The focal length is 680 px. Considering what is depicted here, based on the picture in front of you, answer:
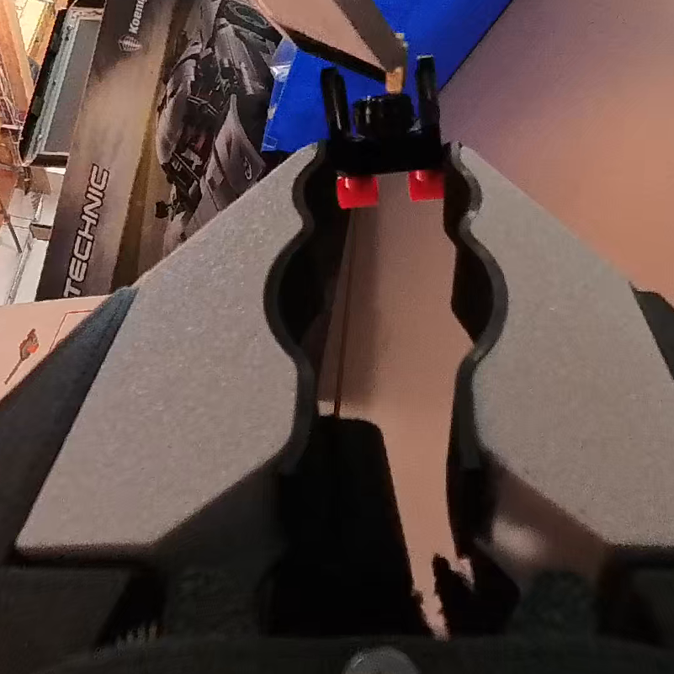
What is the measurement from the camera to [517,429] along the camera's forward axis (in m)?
0.075

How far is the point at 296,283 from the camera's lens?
10.3cm

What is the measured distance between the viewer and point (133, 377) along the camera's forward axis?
0.277ft

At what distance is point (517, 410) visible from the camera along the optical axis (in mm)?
77

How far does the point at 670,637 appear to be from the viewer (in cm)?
5.9

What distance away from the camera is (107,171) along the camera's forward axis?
0.610 metres

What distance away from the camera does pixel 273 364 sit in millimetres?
84

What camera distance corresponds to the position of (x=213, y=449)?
7.6 cm
